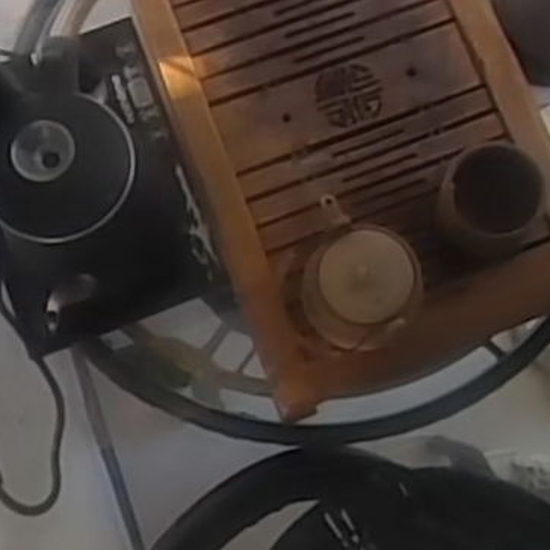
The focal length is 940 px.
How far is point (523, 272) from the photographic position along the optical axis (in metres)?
0.75

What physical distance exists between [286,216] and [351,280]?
0.345 ft

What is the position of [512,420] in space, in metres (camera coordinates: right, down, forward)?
(0.336, 0.206, 1.310)

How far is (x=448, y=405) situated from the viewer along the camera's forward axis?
80.4cm

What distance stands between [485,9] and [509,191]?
0.620 feet

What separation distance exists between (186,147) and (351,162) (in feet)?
0.47

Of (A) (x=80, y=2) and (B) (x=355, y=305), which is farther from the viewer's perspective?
(A) (x=80, y=2)

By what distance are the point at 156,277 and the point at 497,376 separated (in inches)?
11.87

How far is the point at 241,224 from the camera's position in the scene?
30.50 inches

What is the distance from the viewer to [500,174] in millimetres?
710

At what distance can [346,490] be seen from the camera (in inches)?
38.07

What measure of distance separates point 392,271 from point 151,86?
27.8 cm

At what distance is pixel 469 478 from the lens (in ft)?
3.14

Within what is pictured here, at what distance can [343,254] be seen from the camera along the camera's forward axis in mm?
696

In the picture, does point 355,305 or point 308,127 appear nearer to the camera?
point 355,305

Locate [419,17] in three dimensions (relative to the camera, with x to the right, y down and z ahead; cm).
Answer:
(12.4, -22.2, 80.9)

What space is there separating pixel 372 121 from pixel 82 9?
0.31 metres

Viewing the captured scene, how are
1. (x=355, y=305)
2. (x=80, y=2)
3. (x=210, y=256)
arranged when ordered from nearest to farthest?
1. (x=355, y=305)
2. (x=210, y=256)
3. (x=80, y=2)

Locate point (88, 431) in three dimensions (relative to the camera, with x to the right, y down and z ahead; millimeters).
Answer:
(-266, 223, 1353)

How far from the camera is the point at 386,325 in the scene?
2.264ft

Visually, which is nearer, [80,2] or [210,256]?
[210,256]

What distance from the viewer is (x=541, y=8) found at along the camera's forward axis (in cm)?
79.5

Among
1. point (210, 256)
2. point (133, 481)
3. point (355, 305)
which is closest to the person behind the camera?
point (355, 305)
